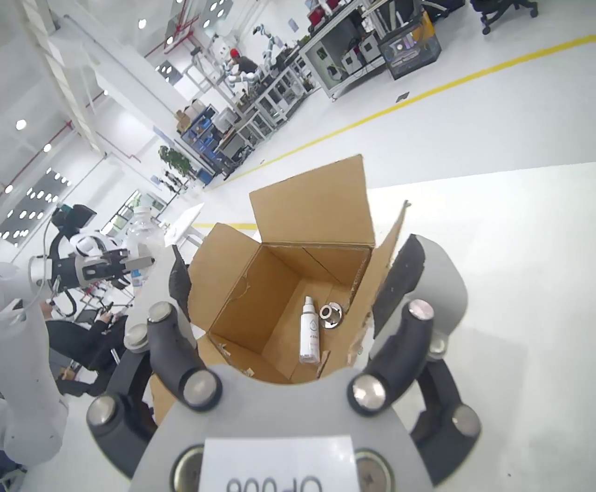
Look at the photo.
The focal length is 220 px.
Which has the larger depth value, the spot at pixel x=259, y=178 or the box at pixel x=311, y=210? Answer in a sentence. That's the spot at pixel x=259, y=178.
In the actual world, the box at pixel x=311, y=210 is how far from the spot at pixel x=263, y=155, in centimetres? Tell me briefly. Best guess: 453 cm.
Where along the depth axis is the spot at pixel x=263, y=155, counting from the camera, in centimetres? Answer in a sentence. Its depth is about 455 cm.
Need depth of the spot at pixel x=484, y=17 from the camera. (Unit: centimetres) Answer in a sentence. That's 175 cm.
